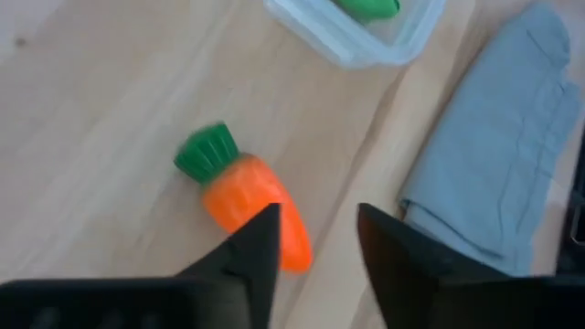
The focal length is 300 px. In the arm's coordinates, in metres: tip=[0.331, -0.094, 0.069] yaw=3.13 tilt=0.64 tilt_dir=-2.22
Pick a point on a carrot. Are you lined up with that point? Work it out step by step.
Carrot: at (239, 181)
Where the gripper would land, going straight down: (257, 217)
Error right in the picture: about -0.018 m
Error up in the picture: about 0.019 m
Picture right, in the arm's axes = (cos(yaw), sin(yaw)) = (cos(3.13), sin(3.13)) = (-1.000, 0.012)
Picture up, in the arm's axes = (-sin(yaw), cos(yaw)) = (-0.012, -1.000)
Move = error right * picture right + error up * picture up = -0.018 * (-1.000, 0.012) + 0.019 * (-0.012, -1.000) = (0.018, -0.019) m
Target = tip + move = (0.331, -0.094) + (0.018, -0.019) = (0.349, -0.113) m
Length of the move = sqrt(0.018^2 + (-0.019)^2) = 0.026 m
Lined up (within 0.02 m)? 0.026 >= 0.02, so no
